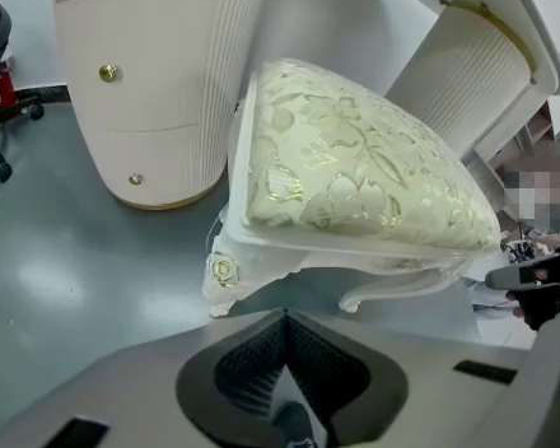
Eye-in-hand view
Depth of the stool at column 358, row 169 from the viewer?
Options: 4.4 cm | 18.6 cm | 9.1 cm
9.1 cm
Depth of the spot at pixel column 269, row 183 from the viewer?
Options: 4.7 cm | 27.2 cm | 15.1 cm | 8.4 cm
8.4 cm
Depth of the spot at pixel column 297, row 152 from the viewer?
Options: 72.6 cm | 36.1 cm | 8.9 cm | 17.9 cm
8.9 cm
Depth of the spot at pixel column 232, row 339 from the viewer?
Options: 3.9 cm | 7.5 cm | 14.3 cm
7.5 cm
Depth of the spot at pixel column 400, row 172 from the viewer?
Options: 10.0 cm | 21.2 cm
10.0 cm
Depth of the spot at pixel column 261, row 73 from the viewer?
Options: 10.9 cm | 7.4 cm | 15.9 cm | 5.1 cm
15.9 cm
